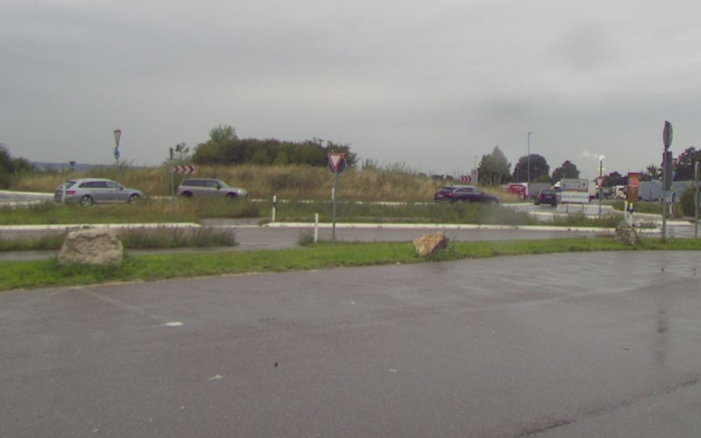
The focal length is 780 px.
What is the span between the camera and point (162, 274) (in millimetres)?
10566

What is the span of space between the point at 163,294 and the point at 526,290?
179 inches

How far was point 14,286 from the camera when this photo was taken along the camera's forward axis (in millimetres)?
9273

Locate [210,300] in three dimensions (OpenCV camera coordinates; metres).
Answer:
(-1.58, 0.87, 8.76)

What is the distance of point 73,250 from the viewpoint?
34.3 feet

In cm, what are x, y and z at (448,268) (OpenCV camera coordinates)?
(149, 73, 1200)

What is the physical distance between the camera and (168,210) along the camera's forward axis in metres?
34.5

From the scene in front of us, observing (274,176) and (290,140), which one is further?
(290,140)

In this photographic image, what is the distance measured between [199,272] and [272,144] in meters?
57.7

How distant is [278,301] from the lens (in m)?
8.60

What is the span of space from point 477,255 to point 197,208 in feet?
78.7

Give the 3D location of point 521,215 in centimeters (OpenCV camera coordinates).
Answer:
(794, -19, 3609)

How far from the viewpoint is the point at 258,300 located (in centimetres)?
874

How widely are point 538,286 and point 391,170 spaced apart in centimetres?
4874

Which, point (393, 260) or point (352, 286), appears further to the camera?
point (393, 260)

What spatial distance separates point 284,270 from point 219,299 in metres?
2.45

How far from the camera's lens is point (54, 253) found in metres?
10.8

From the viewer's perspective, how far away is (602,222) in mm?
36236

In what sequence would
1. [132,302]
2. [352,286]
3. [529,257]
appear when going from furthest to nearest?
[529,257] → [352,286] → [132,302]

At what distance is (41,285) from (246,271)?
2870 millimetres

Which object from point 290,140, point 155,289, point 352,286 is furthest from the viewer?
point 290,140

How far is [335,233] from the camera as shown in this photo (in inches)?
1114
